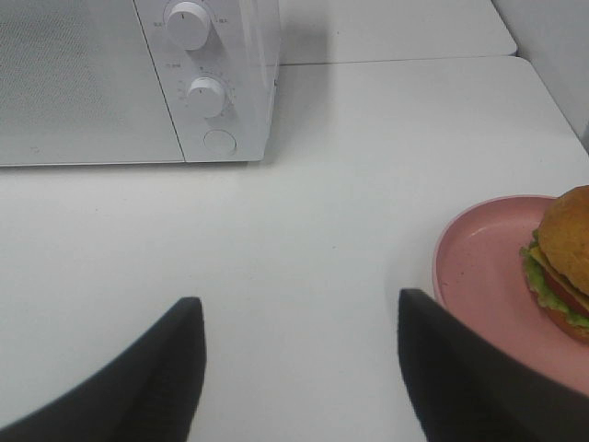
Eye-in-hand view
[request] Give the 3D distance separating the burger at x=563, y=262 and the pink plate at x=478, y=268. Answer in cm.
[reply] 8.4
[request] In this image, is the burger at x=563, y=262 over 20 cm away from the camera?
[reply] yes
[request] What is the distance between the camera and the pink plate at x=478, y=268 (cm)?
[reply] 41.8
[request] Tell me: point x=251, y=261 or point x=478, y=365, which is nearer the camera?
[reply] point x=478, y=365
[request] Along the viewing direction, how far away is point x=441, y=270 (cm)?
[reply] 40.8
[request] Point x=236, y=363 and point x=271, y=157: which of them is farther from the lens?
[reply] point x=271, y=157
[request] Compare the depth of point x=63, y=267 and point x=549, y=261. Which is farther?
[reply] point x=63, y=267
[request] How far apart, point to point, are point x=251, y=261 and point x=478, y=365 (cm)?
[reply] 38.0
